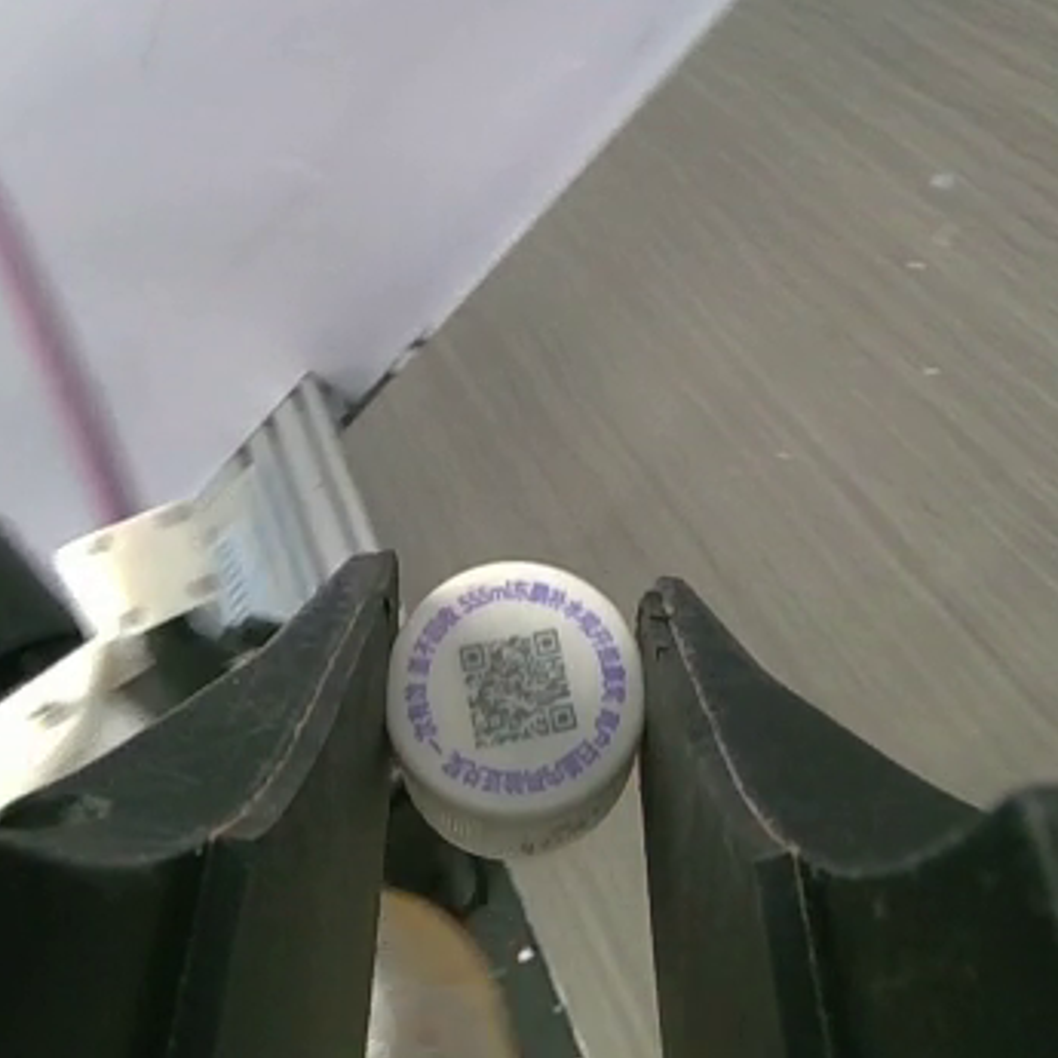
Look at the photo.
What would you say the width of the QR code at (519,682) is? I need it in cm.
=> 1.1 cm
